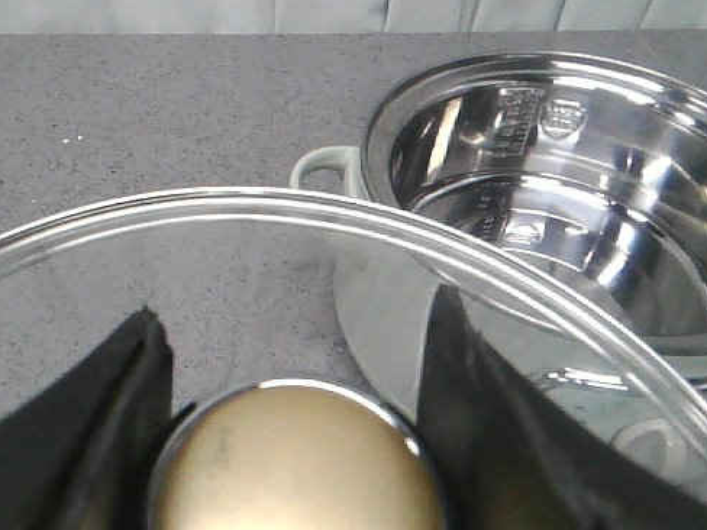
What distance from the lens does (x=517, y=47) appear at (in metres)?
0.737

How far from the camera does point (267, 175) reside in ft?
1.832

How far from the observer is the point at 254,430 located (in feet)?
0.332

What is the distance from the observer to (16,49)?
2.167ft

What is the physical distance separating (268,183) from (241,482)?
46.9cm

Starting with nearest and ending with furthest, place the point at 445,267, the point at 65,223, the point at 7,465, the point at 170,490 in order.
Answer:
1. the point at 7,465
2. the point at 170,490
3. the point at 65,223
4. the point at 445,267

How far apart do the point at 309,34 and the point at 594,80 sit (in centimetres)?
35.8

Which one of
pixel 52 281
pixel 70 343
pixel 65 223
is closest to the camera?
pixel 65 223

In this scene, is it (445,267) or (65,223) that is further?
(445,267)

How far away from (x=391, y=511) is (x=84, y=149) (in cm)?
53.2

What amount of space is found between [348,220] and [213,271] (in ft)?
0.928

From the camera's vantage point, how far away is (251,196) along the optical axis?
0.201 metres

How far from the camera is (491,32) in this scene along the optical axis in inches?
29.65

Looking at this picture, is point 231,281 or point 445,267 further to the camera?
point 231,281

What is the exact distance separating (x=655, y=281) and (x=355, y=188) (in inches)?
8.53

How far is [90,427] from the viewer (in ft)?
0.275

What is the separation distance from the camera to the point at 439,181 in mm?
468

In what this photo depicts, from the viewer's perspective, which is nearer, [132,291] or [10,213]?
[132,291]

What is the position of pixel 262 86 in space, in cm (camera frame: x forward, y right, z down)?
(65.0, -8.4, -16.7)

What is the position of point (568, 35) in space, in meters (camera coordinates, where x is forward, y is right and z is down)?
(0.760, 0.229, -0.245)

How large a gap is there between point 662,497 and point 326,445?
4.3 cm

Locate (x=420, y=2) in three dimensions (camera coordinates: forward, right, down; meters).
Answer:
(0.713, 0.069, -0.268)

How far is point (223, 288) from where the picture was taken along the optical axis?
1.537 ft
